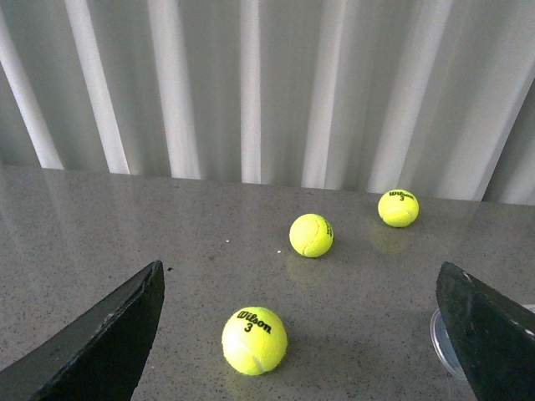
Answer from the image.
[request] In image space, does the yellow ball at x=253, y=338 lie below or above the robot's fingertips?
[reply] below
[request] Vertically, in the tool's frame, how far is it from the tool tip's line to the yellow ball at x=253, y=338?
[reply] 0.204 m down
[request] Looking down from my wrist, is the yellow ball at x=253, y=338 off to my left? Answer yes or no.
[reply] yes
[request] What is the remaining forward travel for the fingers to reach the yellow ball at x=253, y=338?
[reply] 0.137 m
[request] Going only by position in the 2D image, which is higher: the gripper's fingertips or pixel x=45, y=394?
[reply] the gripper's fingertips
